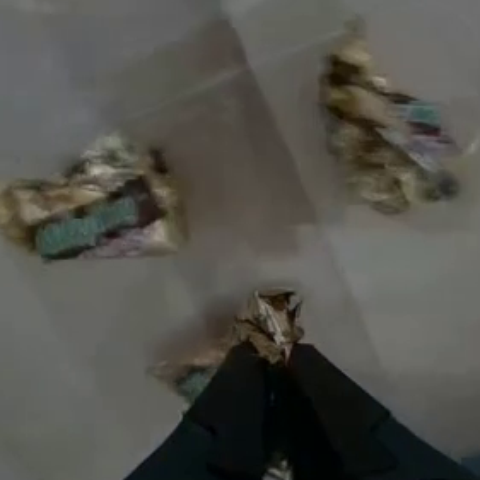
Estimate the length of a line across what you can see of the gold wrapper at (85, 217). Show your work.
True size: about 2.9 cm
Edges: (81, 157), (89, 257)
Size in pixels = sqrt((89 - 81)^2 + (257 - 157)^2) = 100 px
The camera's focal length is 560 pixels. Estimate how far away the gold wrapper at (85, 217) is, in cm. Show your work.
Depth = focal length * true size / size in pixels = 560 * 2.9 / 100 = 16.2 cm
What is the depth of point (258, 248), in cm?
16.4
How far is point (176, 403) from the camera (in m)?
0.188
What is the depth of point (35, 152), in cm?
16.0
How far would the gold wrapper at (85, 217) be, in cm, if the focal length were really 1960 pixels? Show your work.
Depth = focal length * true size / size in pixels = 1960 * 2.9 / 100 = 56.8 cm
